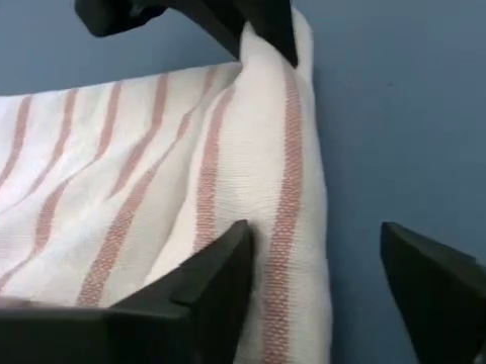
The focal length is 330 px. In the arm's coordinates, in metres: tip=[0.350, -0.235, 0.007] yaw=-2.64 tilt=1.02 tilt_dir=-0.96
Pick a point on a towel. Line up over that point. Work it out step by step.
Towel: pixel (113, 171)
Where the gripper would land: (314, 243)
Offset right in the image ~ -0.097 m
Offset up in the image ~ 0.053 m
Image right, in the arm's axes = (cos(yaw), sin(yaw)) = (cos(-2.64), sin(-2.64)) = (-0.877, -0.481)
Image up, in the arm's axes = (-sin(yaw), cos(yaw)) = (0.481, -0.877)
Move = offset right * image right + offset up * image up = -0.097 * (-0.877, -0.481) + 0.053 * (0.481, -0.877) = (0.111, 0.000) m
Goal = tip + move = (0.350, -0.235) + (0.111, 0.000) = (0.461, -0.235) m
Length of the move = sqrt(0.111**2 + 0.000**2) = 0.111 m
Lined up before the move (within 0.02 m)? 0.111 >= 0.02, so no
